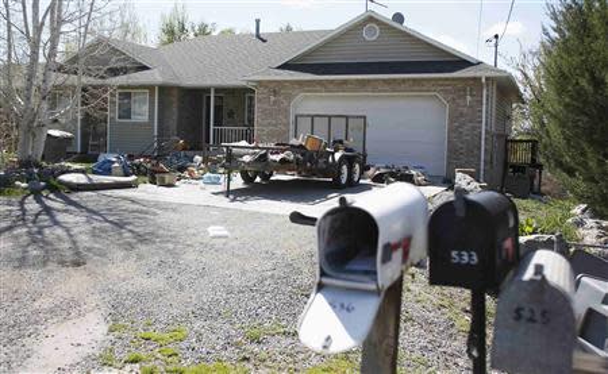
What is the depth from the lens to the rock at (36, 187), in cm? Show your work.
Opposite edges: (27, 186), (46, 186)
Actual size parallel to the image plane: about 36.1 cm
Size in pixels = 46 - 27 = 19 px
Focal length: about 640 px
Depth = focal length * actual size / size in pixels = 640 * 36.1 / 19 = 1216.0 cm
